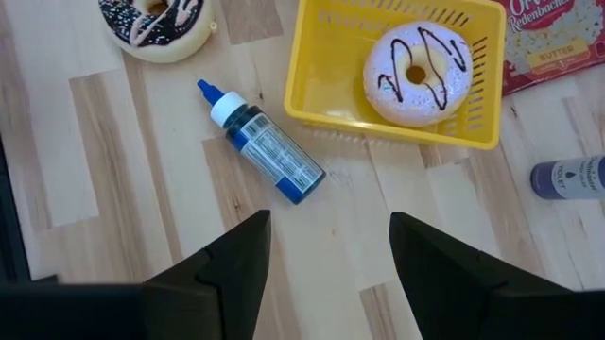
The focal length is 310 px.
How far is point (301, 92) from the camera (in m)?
0.24
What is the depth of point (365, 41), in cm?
27.3
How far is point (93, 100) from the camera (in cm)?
24.3
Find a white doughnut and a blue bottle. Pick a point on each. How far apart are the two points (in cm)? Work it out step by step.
White doughnut: pixel (419, 72), depth ≈ 24.5 cm
Blue bottle: pixel (262, 142), depth ≈ 22.0 cm
Gap across the image ≈ 13.6 cm
Depth gap = 24.5 - 22.0 = 2.5 cm
Straight-line distance = √(gap across the image² + depth gap²) = √(13.6² + 2.5²) = 13.8 cm
